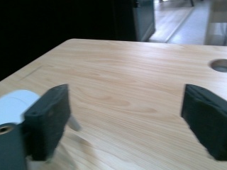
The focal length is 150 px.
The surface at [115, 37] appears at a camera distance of 127 centimetres.
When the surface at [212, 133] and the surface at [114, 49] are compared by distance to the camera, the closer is the surface at [212, 133].
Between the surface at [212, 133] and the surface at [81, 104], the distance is 26 centimetres.
